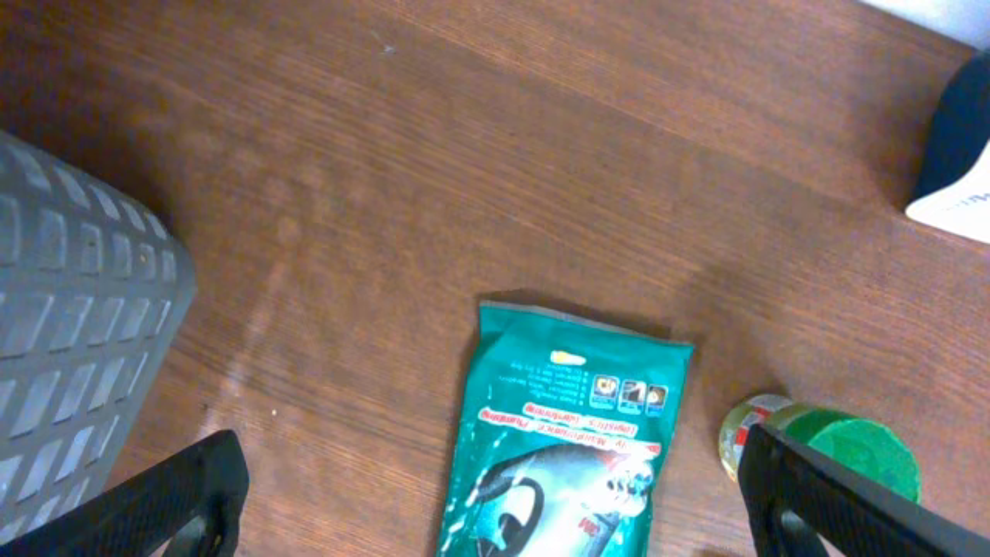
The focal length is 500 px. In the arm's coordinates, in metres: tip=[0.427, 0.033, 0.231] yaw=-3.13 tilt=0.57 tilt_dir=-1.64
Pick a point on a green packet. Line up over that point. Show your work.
Green packet: pixel (576, 381)
Going straight down, the gripper lands at: (477, 370)
Gap right in the picture: about 0.061 m
Gap up in the picture: about -0.005 m
Picture right, in the arm's axes = (cos(yaw), sin(yaw)) = (cos(-3.13), sin(-3.13)) = (-1.000, -0.012)
Picture up, in the arm's axes = (-sin(yaw), cos(yaw)) = (0.012, -1.000)
Move = gap right * picture right + gap up * picture up = 0.061 * (-1.000, -0.012) + (-0.005) * (0.012, -1.000) = (-0.061, 0.004) m
New position = tip + move = (0.427, 0.033) + (-0.061, 0.004) = (0.366, 0.037) m
Length of the move = sqrt((-0.061)^2 + 0.004^2) = 0.061 m
Lined up before the move (within 0.02 m)? 0.061 >= 0.02, so no
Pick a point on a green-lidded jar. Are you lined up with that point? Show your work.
Green-lidded jar: pixel (857, 441)
Going straight down, the gripper lands at: (477, 370)
Gap right in the picture: about 0.196 m
Gap up in the picture: about -0.030 m
Picture right, in the arm's axes = (cos(yaw), sin(yaw)) = (cos(-3.13), sin(-3.13)) = (-1.000, -0.012)
Picture up, in the arm's axes = (-sin(yaw), cos(yaw)) = (0.012, -1.000)
Move = gap right * picture right + gap up * picture up = 0.196 * (-1.000, -0.012) + (-0.030) * (0.012, -1.000) = (-0.196, 0.028) m
New position = tip + move = (0.427, 0.033) + (-0.196, 0.028) = (0.231, 0.061) m
Length of the move = sqrt((-0.196)^2 + 0.028^2) = 0.198 m
Lined up (within 0.02 m)? 0.198 >= 0.02, so no
